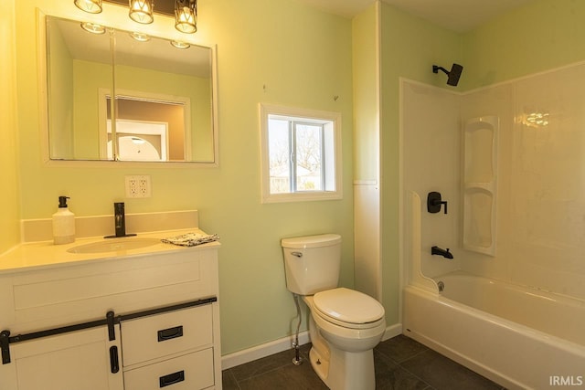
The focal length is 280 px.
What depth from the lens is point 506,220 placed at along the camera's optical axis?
221cm

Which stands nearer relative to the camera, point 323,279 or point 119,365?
point 119,365

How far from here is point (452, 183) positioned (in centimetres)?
246

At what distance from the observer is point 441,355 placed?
1853 millimetres

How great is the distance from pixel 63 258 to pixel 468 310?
2.11 meters

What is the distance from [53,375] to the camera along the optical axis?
3.30 feet

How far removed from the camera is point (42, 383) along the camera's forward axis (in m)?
0.99

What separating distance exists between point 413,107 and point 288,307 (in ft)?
5.77

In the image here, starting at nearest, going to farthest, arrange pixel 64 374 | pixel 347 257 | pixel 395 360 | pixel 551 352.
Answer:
pixel 64 374 → pixel 551 352 → pixel 395 360 → pixel 347 257

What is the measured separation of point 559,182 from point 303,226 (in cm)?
177

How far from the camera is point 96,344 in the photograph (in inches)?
41.8

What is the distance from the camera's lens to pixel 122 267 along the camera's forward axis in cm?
109

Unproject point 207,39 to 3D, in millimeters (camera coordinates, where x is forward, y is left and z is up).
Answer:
(1658, 505, 918)

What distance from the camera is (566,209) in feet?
6.21

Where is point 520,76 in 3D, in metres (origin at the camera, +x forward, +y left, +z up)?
(2.10, -1.70, 0.89)

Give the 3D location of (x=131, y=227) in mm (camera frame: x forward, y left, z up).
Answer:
(1490, 856, -175)

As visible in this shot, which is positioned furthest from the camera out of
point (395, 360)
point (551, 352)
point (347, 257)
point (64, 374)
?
point (347, 257)

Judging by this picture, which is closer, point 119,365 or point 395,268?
point 119,365

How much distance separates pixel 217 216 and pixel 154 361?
0.79 metres

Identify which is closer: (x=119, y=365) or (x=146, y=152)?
(x=119, y=365)

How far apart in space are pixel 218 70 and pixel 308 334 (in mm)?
1872

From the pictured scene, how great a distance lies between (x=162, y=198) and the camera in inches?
61.8

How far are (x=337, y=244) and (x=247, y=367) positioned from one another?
963mm
